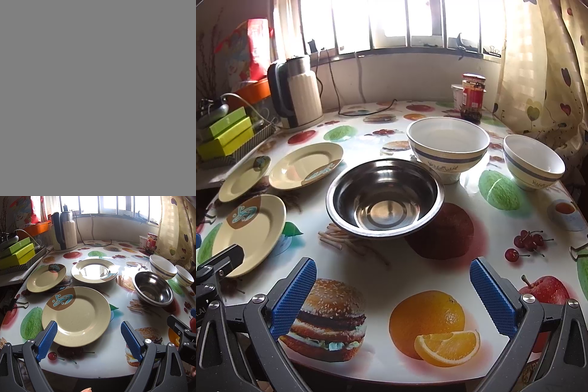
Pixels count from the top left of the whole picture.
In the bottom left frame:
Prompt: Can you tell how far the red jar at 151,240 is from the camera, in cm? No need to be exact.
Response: 42 cm.

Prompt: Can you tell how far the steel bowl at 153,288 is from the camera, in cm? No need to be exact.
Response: 25 cm.

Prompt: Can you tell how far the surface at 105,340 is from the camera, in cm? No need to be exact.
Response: 16 cm.

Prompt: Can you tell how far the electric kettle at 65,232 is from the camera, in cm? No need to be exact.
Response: 37 cm.

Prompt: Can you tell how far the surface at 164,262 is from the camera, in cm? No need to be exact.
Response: 27 cm.

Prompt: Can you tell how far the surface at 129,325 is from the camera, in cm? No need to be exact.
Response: 10 cm.

